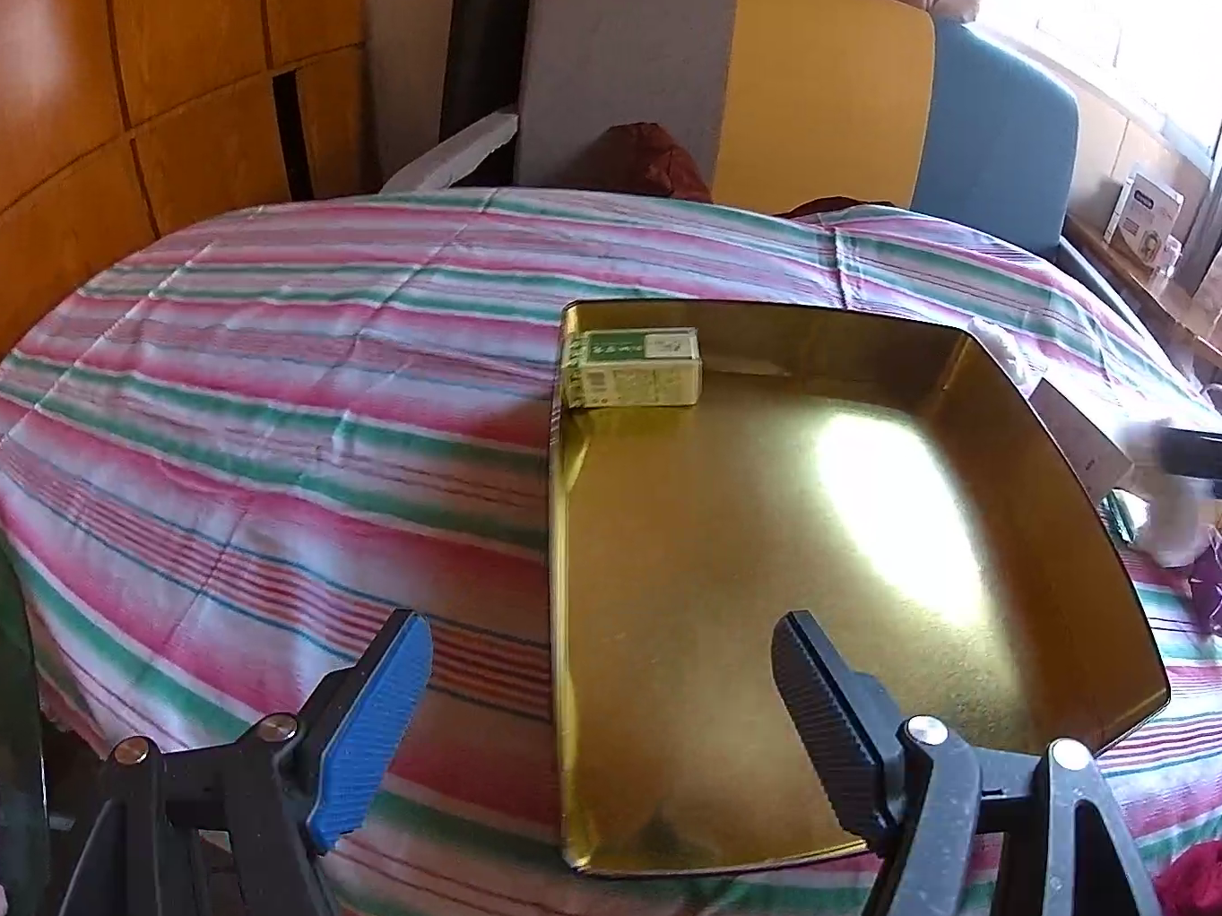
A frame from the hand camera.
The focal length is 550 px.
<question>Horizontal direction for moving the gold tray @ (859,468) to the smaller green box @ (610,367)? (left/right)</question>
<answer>left</answer>
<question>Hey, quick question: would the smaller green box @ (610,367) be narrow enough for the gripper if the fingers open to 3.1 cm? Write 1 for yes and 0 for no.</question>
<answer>0</answer>
